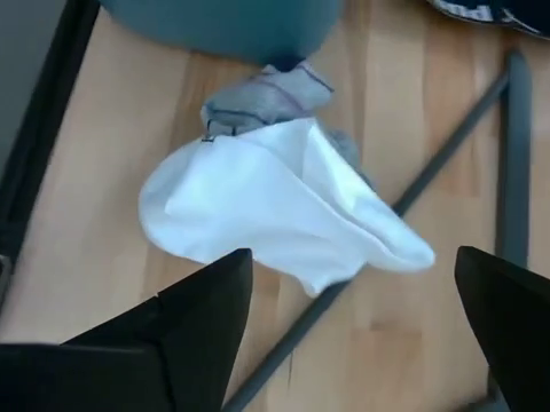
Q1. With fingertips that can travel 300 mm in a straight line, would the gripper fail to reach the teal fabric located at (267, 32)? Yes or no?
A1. no

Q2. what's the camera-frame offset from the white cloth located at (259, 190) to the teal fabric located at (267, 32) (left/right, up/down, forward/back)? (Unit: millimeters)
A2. right 0 mm, up 94 mm, forward 23 mm

